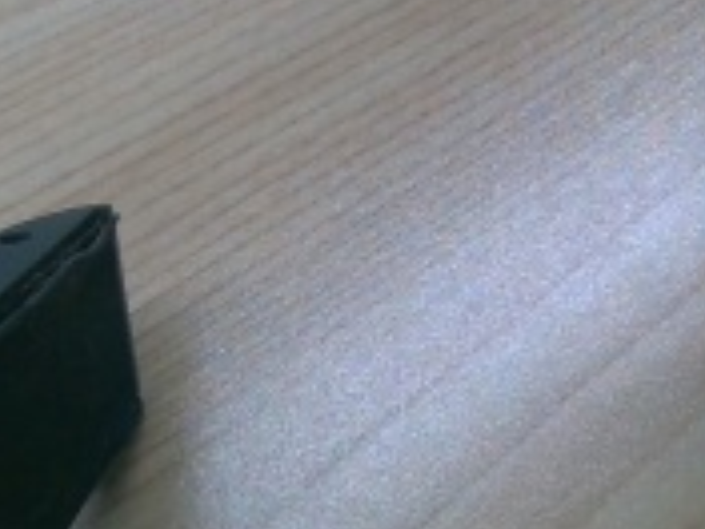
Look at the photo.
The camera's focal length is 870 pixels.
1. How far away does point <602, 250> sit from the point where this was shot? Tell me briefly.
In camera coordinates, point <602, 250> has a depth of 0.104 m.
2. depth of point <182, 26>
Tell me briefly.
In this image, the depth of point <182, 26> is roughly 0.123 m.
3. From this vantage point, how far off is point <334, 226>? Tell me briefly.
The range from the camera to point <334, 226> is 0.109 m.
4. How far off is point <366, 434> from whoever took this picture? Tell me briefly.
The distance between the lens and point <366, 434> is 0.098 m.
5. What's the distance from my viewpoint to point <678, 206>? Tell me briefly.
The camera sees point <678, 206> at a depth of 0.106 m.
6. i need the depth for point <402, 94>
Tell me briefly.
From the lens, point <402, 94> is about 0.116 m away.
